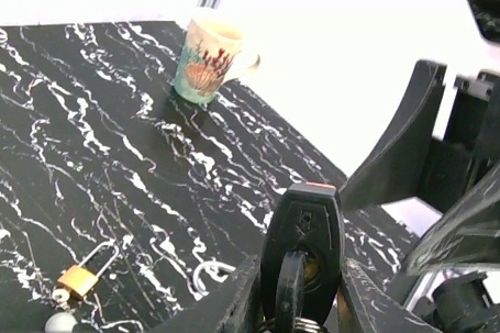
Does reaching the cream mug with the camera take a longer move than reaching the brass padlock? yes
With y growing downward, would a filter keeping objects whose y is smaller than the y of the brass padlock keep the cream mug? yes
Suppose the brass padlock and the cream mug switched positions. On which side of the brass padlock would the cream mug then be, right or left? left
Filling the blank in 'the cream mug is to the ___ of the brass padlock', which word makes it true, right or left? right
